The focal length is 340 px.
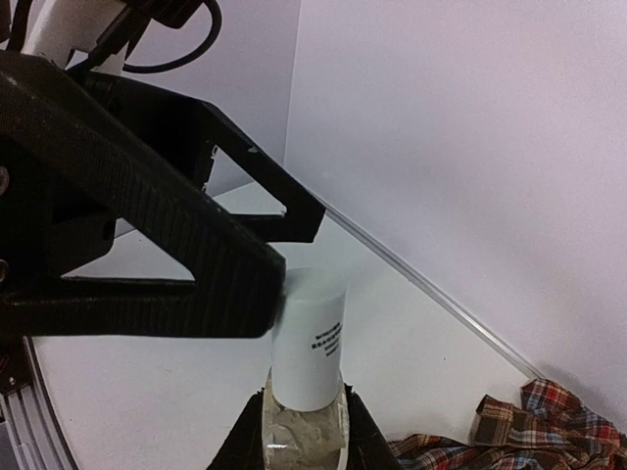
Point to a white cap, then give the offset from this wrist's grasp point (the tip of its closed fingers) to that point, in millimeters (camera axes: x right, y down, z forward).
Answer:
(311, 338), offset (-1, -31, -29)

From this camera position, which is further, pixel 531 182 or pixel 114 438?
pixel 531 182

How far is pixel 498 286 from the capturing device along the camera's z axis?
585 mm

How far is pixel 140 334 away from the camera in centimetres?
6.3

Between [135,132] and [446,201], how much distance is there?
0.60m

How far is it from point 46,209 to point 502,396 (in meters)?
0.68

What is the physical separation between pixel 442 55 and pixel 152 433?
0.77 m

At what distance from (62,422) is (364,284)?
2.010 feet

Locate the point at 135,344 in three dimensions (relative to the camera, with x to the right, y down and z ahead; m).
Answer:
(-0.289, 0.184, 0.502)

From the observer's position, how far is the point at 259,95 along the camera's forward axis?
76.0 cm

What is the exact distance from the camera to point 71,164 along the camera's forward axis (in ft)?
0.16

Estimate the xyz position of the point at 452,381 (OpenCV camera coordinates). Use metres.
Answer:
(0.258, 0.258, 0.522)

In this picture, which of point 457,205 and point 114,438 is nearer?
point 114,438

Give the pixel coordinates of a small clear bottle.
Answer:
(305,442)

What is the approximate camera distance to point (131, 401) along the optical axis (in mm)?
428

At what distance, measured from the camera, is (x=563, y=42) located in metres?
0.34

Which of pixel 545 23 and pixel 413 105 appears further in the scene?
pixel 413 105

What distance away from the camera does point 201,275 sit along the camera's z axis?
59mm

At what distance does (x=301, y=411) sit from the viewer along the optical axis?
0.237 feet
